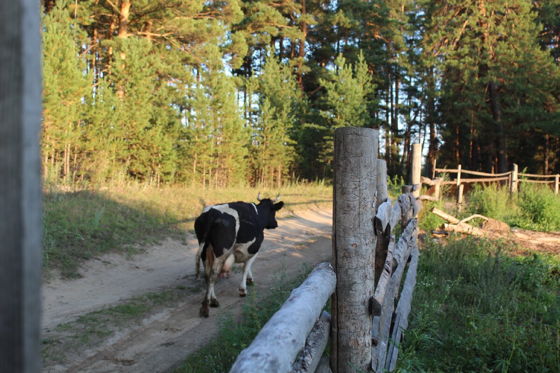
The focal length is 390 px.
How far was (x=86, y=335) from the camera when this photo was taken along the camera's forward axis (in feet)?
14.4

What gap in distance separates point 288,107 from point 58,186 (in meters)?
20.2

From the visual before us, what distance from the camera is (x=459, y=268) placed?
623 cm

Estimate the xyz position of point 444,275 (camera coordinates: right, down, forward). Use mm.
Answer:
(2524, 1371, 5984)

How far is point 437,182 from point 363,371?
363 inches

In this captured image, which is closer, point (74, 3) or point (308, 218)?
point (308, 218)

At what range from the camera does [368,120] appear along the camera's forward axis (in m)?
28.5

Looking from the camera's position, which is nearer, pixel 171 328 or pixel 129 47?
pixel 171 328

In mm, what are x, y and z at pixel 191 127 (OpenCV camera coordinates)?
(-4494, -2985, 19719)

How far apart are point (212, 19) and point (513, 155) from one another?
83.9 ft

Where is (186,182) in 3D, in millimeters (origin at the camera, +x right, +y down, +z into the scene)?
(-4779, -226, 19922)

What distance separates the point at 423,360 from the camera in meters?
3.44

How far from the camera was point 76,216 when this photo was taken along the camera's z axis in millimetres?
8164

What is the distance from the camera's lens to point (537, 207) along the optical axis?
37.6 feet

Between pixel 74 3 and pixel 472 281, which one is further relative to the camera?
pixel 74 3

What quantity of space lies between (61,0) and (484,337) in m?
16.3

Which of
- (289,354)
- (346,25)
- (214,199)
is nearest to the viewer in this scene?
(289,354)

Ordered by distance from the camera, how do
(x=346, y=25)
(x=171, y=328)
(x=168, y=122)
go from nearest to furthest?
(x=171, y=328) < (x=168, y=122) < (x=346, y=25)

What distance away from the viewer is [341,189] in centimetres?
238

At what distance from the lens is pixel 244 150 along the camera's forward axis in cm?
2308

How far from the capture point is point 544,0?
85.9 feet

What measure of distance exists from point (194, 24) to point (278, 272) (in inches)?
652

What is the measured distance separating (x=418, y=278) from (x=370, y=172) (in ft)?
13.3
